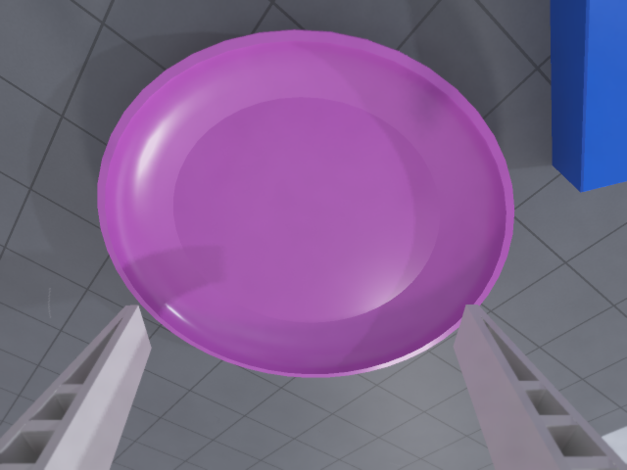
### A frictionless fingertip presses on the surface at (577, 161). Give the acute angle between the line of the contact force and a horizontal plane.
2 degrees

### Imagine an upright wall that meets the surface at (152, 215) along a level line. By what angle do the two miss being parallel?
68 degrees

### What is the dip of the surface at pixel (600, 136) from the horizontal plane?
0 degrees

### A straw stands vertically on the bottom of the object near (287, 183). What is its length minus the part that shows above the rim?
1.4 cm

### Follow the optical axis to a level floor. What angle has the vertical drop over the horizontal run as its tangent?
55 degrees

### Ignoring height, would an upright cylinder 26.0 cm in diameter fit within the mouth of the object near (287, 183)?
no

